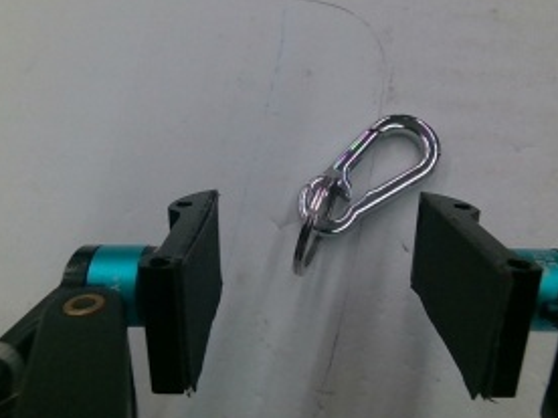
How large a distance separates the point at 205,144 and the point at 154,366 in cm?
8.3

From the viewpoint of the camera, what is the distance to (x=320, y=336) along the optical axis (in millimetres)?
125

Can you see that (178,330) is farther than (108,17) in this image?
No

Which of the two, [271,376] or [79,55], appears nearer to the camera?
[271,376]

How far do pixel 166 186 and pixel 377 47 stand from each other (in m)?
0.08

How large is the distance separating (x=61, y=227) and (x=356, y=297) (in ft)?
0.31

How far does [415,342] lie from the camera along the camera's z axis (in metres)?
0.12

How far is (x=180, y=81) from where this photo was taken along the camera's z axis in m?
0.15

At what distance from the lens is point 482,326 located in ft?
0.25

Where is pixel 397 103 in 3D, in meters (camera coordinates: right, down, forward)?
(0.038, -0.034, 0.142)

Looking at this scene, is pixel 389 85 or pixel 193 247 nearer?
pixel 193 247

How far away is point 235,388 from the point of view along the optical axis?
0.12m

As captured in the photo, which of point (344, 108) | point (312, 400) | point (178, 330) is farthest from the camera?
point (344, 108)

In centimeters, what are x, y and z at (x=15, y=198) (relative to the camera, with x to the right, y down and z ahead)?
(-8.7, -0.3, 14.2)

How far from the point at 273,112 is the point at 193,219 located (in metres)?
0.07

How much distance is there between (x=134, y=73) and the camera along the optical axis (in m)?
0.15

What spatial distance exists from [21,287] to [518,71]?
0.17 m

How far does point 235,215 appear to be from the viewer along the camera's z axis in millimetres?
136

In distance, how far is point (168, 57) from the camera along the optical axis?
0.15 m

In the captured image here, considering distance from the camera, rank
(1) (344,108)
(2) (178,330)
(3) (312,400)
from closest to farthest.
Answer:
(2) (178,330)
(3) (312,400)
(1) (344,108)

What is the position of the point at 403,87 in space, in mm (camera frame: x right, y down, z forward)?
(41, -40, 143)

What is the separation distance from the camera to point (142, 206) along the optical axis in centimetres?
13.9

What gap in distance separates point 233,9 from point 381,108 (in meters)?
0.06
